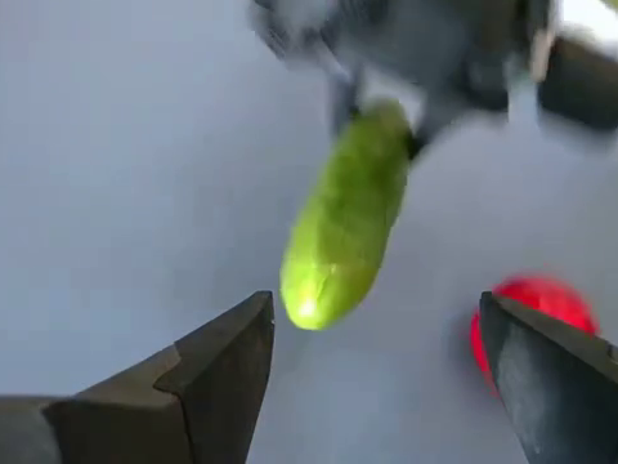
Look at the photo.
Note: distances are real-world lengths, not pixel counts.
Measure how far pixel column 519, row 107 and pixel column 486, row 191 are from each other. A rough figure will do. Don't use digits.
One hundred forty millimetres

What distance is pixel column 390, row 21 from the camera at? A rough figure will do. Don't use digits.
One hundred twenty-six millimetres

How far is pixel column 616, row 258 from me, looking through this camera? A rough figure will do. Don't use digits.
Three hundred twenty-one millimetres

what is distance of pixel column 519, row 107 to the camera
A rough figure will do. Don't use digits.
Four hundred seventeen millimetres

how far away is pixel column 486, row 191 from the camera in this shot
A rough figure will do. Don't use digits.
Three hundred forty-one millimetres

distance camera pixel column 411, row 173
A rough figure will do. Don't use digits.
Three hundred thirty-eight millimetres

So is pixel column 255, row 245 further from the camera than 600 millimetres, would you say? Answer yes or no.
No

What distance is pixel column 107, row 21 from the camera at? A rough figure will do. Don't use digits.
Three hundred ninety-two millimetres

